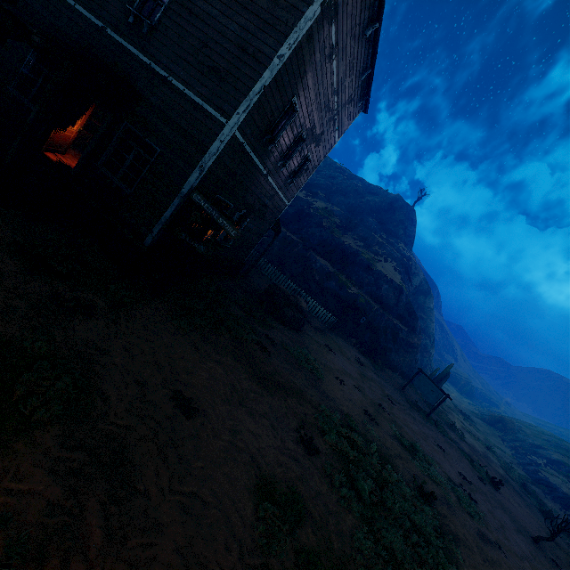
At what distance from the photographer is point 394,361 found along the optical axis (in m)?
26.2

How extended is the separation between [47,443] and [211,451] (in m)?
2.50

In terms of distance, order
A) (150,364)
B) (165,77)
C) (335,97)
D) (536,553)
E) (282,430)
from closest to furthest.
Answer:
(150,364) < (282,430) < (165,77) < (335,97) < (536,553)

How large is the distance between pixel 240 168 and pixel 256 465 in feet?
26.7

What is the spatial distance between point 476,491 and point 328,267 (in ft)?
57.8

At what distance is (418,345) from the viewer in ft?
92.3

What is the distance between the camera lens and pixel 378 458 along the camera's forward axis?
30.3ft

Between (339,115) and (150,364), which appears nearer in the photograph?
(150,364)

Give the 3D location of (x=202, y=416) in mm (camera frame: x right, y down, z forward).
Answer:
(-1640, 2614, 5672)

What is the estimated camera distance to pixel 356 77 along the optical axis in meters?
11.4

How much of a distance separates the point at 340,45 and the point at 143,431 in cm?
1151

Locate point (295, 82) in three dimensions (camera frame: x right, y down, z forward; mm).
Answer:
(300, -5937, 8352)

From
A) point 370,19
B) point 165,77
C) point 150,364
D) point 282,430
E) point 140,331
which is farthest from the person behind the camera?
point 370,19

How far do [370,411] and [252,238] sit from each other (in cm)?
979

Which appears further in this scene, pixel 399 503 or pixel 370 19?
pixel 370 19

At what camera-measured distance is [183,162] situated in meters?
7.75

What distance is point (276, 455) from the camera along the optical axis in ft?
20.5

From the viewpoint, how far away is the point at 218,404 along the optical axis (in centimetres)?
631

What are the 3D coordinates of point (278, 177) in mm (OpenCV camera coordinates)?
(-280, -4498, 11945)

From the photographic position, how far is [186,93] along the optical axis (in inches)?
302

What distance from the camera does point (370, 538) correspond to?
6051 mm

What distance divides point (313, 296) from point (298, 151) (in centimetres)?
1375

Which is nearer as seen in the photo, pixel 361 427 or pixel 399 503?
pixel 399 503
